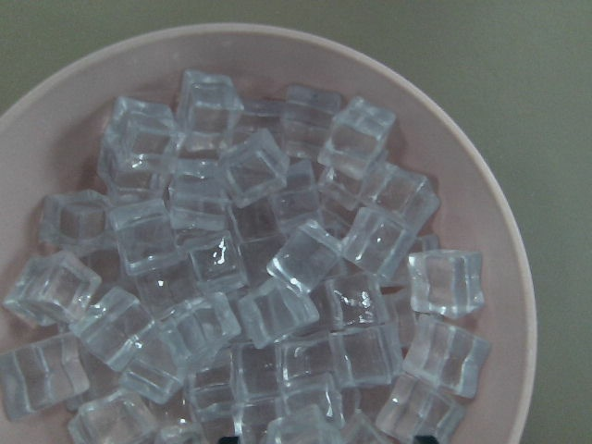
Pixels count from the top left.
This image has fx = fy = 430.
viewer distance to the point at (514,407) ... 150 millimetres
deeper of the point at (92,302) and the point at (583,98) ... the point at (583,98)
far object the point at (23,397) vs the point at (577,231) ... the point at (577,231)
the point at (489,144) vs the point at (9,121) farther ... the point at (489,144)
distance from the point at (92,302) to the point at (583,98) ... 312 millimetres
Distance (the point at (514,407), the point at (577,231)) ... 164 millimetres
